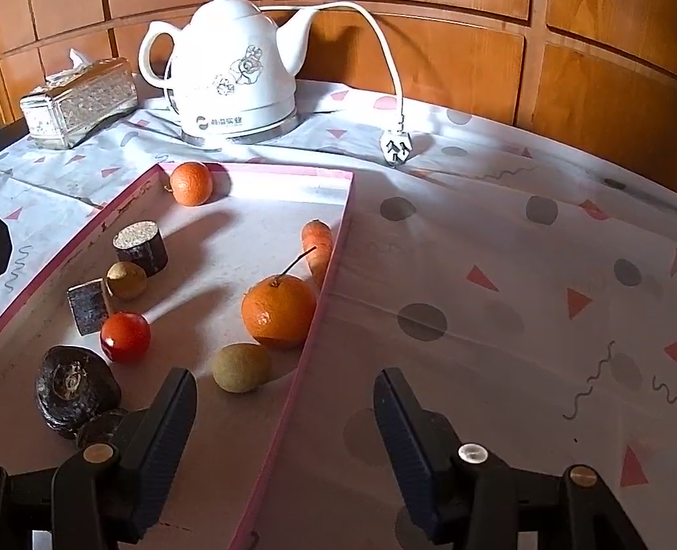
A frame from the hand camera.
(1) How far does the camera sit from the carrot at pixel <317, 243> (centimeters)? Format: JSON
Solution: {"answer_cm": 26.1}
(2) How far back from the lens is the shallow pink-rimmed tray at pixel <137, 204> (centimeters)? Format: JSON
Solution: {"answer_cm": 30.9}
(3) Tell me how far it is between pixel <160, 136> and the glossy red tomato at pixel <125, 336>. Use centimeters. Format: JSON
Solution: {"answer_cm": 35.7}
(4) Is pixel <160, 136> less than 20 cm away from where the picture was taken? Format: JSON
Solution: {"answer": false}
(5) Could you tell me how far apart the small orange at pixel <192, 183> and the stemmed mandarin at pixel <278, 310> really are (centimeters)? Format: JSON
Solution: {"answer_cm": 16.7}
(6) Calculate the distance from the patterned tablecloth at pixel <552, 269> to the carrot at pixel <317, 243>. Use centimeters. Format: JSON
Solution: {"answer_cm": 18.5}
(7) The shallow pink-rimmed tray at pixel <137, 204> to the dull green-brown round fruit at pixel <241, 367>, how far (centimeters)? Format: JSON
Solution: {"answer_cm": 20.9}
